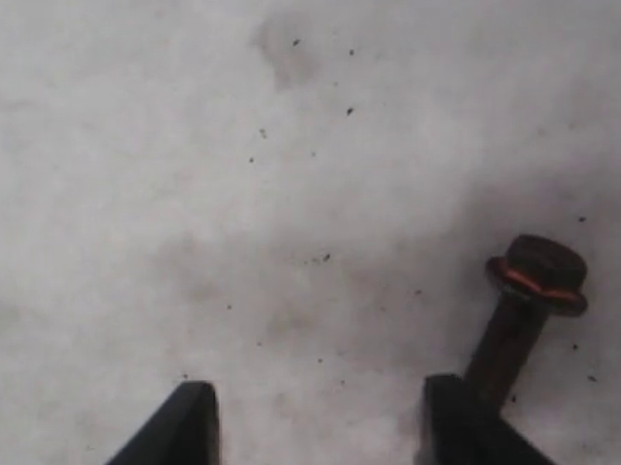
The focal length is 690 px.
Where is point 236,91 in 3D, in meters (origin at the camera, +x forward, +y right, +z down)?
(0.150, -0.016, -0.030)

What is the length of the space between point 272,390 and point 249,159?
0.181 feet

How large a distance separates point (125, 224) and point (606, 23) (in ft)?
0.361

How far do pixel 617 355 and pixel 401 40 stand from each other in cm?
8.1

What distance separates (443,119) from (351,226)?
0.030 m

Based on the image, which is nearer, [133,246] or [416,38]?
[416,38]

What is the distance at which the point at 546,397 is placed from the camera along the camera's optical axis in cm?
15.4

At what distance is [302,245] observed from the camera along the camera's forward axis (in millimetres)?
155

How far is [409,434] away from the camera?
0.529ft

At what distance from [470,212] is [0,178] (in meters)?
0.107

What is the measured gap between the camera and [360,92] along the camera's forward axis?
0.477 feet

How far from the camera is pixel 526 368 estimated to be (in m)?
0.153

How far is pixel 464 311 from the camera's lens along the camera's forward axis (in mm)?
152

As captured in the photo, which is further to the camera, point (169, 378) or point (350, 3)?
point (169, 378)

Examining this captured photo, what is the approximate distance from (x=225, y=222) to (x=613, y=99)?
0.278ft

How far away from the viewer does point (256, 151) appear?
0.498 ft

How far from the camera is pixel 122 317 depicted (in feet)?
0.545

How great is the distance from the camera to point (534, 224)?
0.146m

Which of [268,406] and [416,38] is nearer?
[416,38]

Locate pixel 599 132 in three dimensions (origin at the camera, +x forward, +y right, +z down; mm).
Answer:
(140, 58, -20)

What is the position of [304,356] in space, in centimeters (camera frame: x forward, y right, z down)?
(16.1, -0.1, 2.9)
